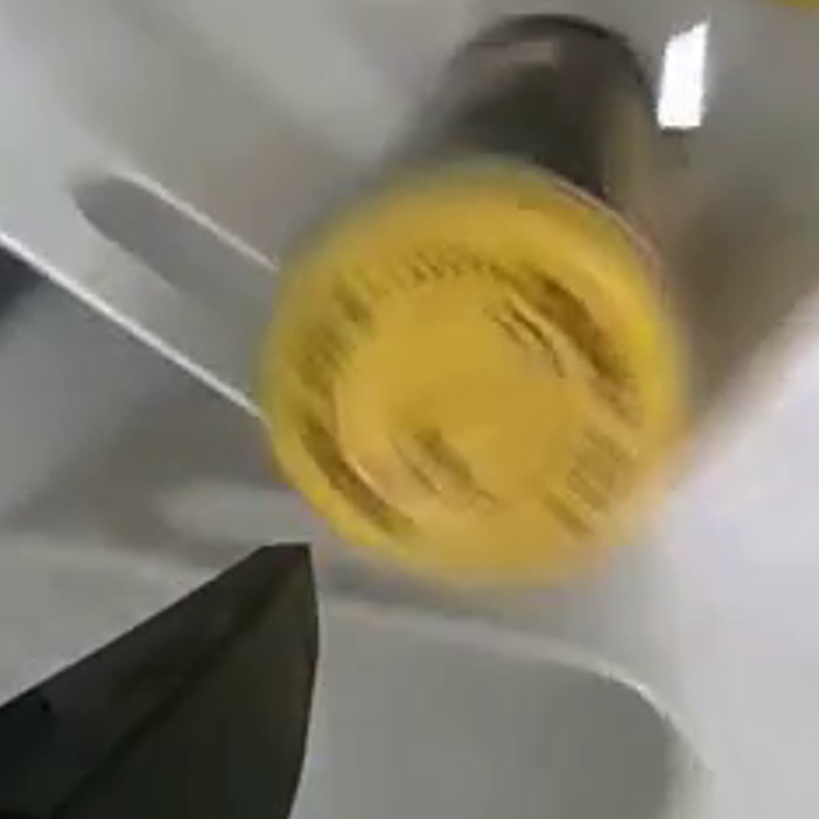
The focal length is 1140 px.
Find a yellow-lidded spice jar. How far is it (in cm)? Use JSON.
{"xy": [477, 369], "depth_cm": 12.2}
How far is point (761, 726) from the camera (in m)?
0.285
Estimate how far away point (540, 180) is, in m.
0.123
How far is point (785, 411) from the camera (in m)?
0.246
